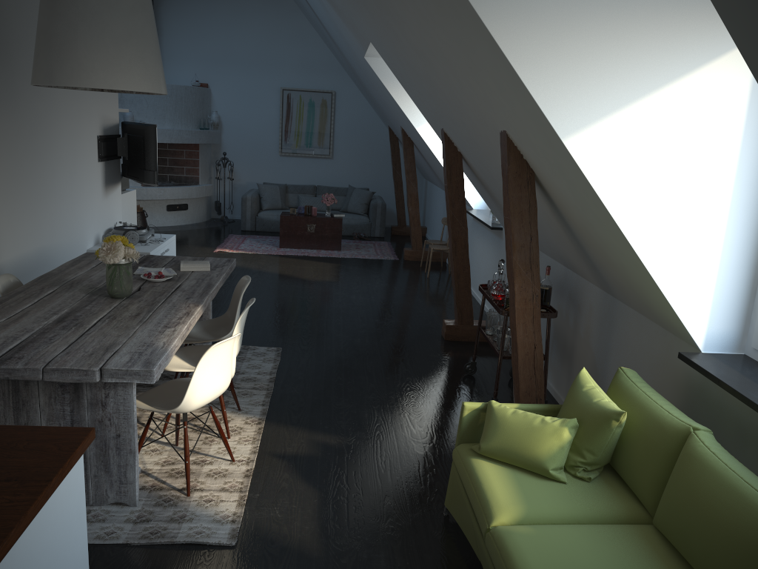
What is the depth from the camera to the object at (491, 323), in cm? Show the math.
Opposite edges: (493, 309), (488, 335)
Physical span parallel to the image plane ≈ 19.5 cm
Span in pixels = √((493 - 488)² + (335 - 309)²) = 26 px
Focal length ≈ 660 px
Distance = focal length × physical span / span in pixels = 660 × 19.5 / 26 = 495.0 cm
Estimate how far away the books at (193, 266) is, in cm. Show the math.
Opposite edges: (180, 265), (210, 265)
Physical span parallel to the image plane ≈ 21.9 cm
Span in pixels = 210 - 180 = 30 px
Distance = focal length × physical span / span in pixels = 660 × 21.9 / 30 = 481.8 cm
